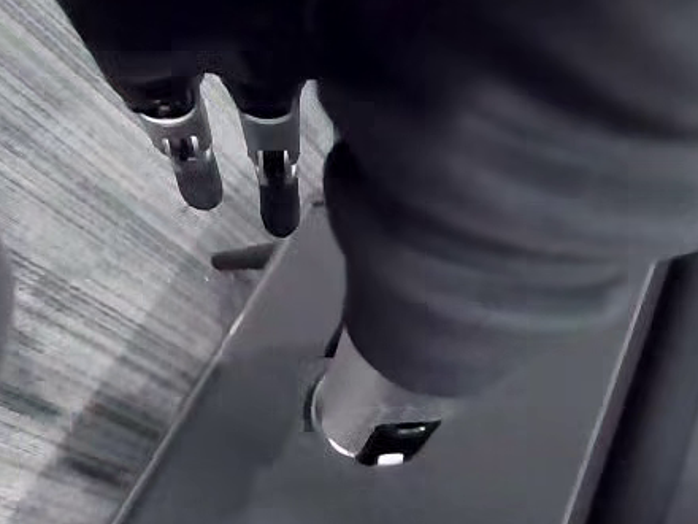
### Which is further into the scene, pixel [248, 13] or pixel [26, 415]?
pixel [26, 415]

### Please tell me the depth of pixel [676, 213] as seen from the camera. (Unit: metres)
0.064

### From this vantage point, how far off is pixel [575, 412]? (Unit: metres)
0.184

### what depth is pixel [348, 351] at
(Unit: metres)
0.102

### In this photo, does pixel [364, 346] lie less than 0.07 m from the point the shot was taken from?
Nope

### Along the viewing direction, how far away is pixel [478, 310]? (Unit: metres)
0.074

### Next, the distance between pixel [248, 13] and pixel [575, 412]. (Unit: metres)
0.176

